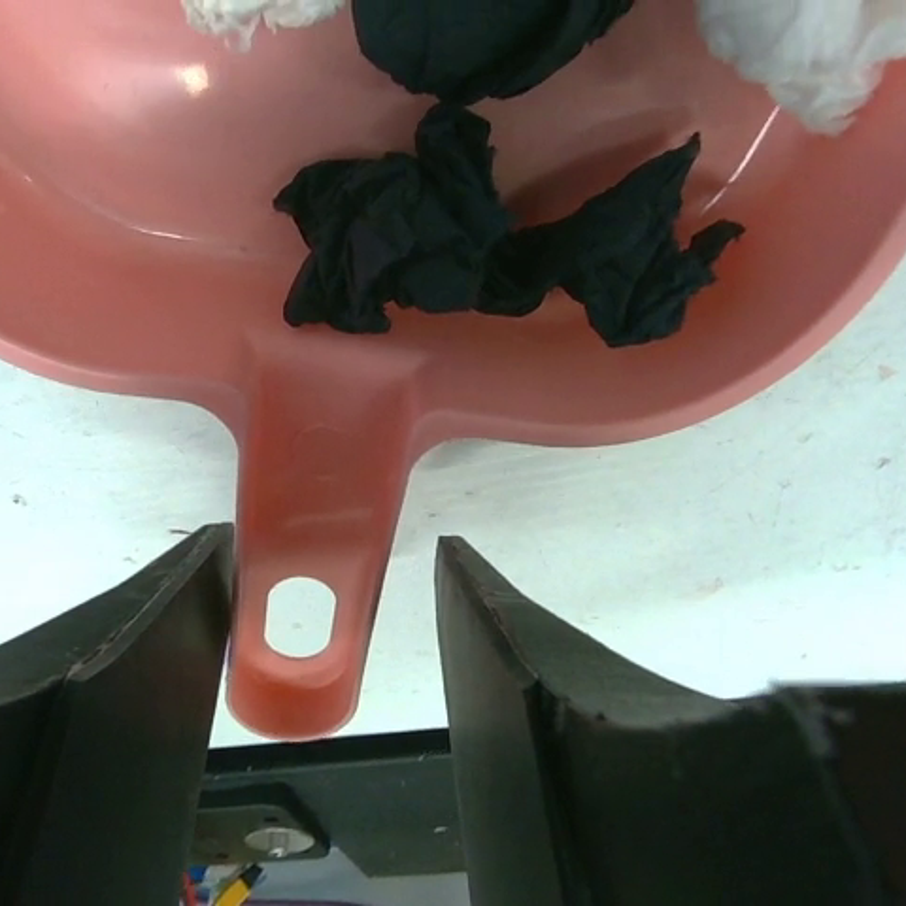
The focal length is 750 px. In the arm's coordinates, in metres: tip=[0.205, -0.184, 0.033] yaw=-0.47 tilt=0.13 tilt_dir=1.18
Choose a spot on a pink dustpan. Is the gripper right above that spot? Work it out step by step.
Pink dustpan: pixel (61, 170)
Spot straight below the gripper: (331, 546)
Error right in the image ≈ -0.042 m
Error up in the image ≈ 0.068 m
Image right, in the arm's axes = (cos(yaw), sin(yaw)) = (cos(-0.47), sin(-0.47)) = (0.892, -0.453)
Image up, in the arm's axes = (-sin(yaw), cos(yaw)) = (0.453, 0.892)
Move = error right × image right + error up × image up = -0.042 × (0.892, -0.453) + 0.068 × (0.453, 0.892) = (-0.007, 0.080) m
New position = tip + move = (0.205, -0.184) + (-0.007, 0.080) = (0.198, -0.104) m
Distance to move = √((-0.007)² + 0.080²) = 0.080 m
Lined up (within 0.02 m)? 0.080 ≥ 0.02, so no
